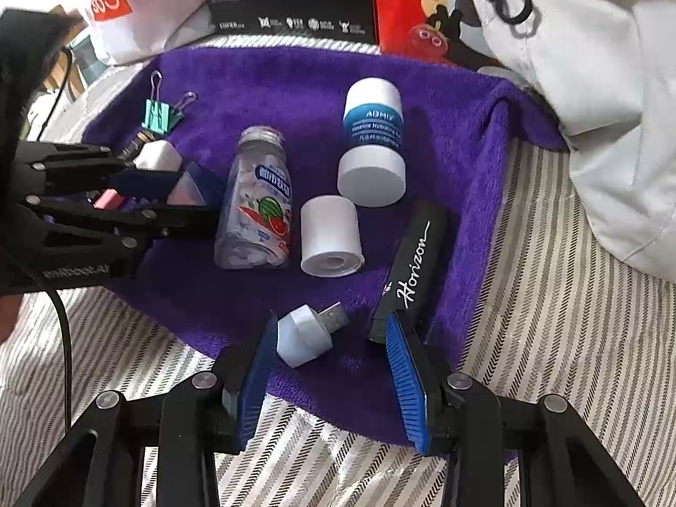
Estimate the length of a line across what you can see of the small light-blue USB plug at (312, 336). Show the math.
Real size ≈ 2.3 cm
Endpoints: (298, 307), (322, 354)
Size in the image = √((322 − 298)² + (354 − 307)²) = 53 px
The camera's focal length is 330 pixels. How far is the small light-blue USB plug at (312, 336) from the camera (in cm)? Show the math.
Distance from the camera = focal length × real size / size in the image = 330 × 2.3 / 53 = 14.3 cm
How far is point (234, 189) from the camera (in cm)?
16.4
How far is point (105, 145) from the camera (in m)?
0.247
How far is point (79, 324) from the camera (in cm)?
18.0
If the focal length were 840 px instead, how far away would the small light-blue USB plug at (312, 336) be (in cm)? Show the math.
Distance from the camera = focal length × real size / size in the image = 840 × 2.3 / 53 = 36.5 cm
